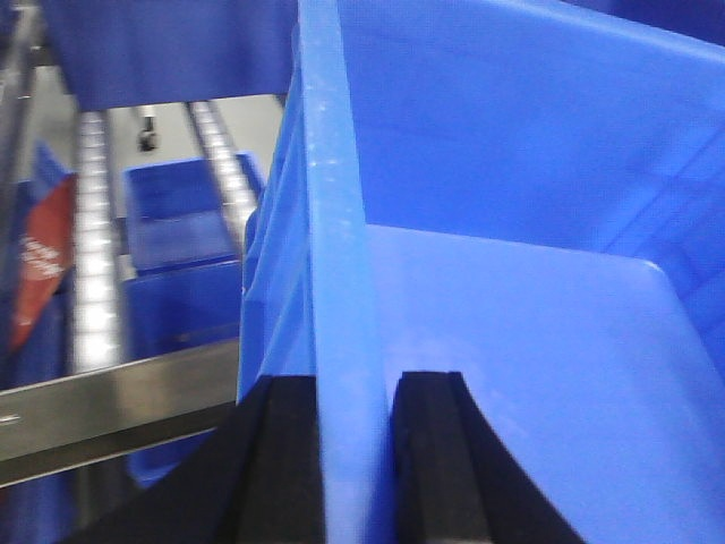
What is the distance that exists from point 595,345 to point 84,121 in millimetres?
691

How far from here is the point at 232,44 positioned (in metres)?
0.682

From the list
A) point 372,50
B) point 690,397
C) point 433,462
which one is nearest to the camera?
point 433,462

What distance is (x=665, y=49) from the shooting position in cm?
27.3

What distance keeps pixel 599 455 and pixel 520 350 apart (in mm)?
69

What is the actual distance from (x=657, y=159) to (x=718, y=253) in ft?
0.230

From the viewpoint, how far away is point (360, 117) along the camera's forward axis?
301 mm

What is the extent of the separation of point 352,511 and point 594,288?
0.335m

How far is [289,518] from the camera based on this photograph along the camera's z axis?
0.076 m

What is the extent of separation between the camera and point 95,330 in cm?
43.5

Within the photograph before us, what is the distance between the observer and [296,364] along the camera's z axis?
0.154m

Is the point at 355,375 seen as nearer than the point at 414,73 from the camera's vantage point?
Yes

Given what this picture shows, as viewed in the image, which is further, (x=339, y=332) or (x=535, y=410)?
(x=535, y=410)

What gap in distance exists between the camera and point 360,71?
275mm

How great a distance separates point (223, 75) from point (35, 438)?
472mm

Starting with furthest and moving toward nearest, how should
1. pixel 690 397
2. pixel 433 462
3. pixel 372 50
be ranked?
pixel 690 397 > pixel 372 50 > pixel 433 462

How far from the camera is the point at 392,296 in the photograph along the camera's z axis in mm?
337

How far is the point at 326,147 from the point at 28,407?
0.337 metres

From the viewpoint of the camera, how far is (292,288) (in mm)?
169

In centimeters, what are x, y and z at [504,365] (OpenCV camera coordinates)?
(9.2, 7.0, 33.0)

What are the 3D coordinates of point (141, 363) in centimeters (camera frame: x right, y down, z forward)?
(-14.7, 8.2, 39.3)

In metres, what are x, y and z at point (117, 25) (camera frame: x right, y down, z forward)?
(-0.256, -0.243, 0.614)

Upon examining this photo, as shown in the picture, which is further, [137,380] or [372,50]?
[137,380]
